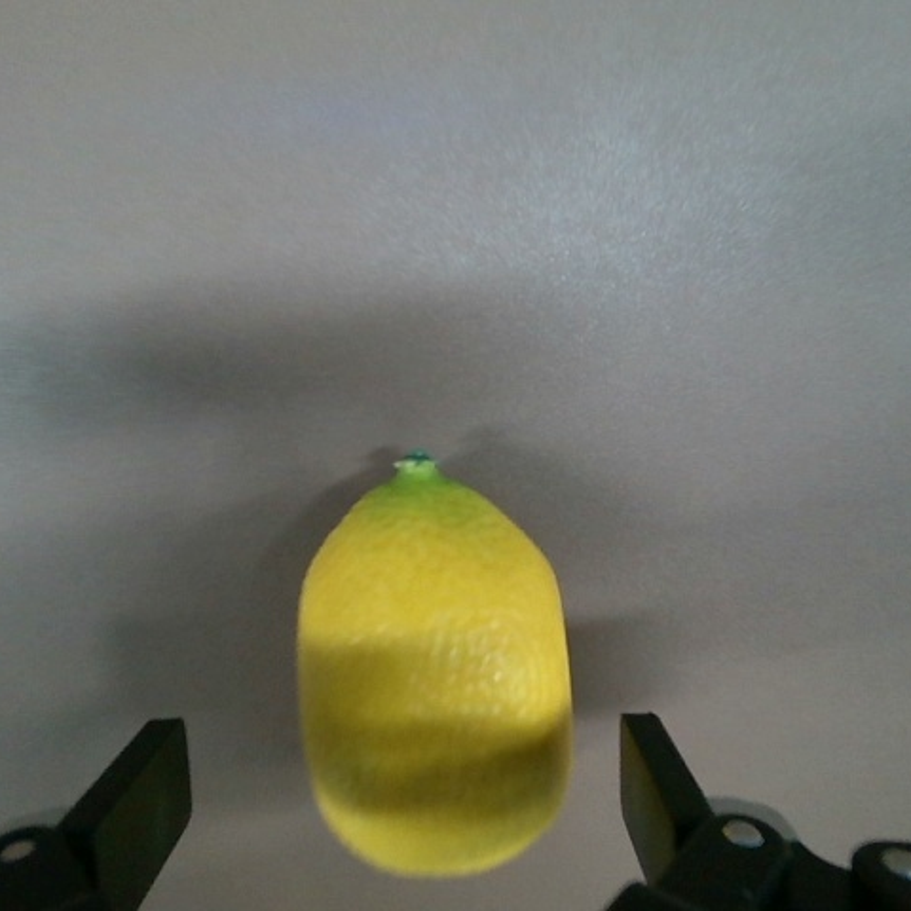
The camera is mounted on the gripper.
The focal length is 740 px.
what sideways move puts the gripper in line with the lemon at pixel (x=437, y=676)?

right 7 mm

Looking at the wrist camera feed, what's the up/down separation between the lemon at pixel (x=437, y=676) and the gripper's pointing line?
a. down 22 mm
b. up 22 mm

b. up 22 mm

